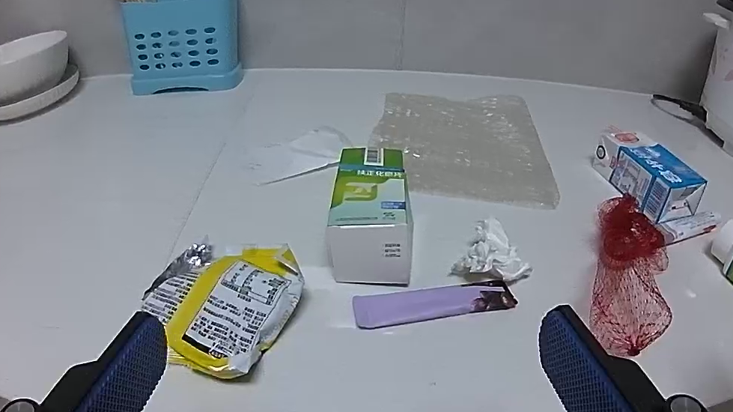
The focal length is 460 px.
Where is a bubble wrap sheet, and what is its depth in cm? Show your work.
Pixel: (469, 150)
Endpoints: (373, 132), (544, 154)
Apparent size = sqrt((544 - 373)^2 + (154 - 132)^2) = 172 px
Actual size ≈ 17.6 cm
Depth = focal length * actual size / apparent size = 460 * 17.6 / 172 = 47.1 cm
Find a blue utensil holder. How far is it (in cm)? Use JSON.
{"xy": [183, 38], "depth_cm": 54.7}
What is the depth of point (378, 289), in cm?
29.5
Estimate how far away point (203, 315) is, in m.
0.244
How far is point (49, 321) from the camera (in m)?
0.252
